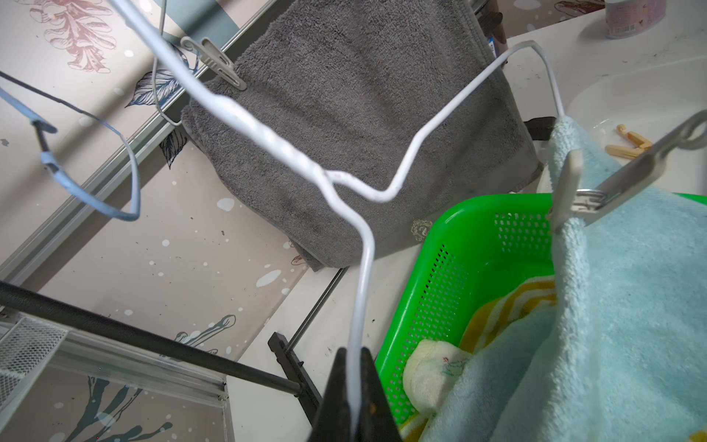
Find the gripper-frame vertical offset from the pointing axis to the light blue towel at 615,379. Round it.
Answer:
Down: 0.08 meters.
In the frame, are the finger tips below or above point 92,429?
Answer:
Above.
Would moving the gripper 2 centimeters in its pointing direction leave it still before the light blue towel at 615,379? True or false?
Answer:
True.
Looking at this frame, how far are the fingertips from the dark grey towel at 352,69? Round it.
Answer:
0.30 meters.
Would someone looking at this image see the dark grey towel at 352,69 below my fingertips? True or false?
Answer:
False.
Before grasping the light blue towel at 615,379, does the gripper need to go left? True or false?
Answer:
False.
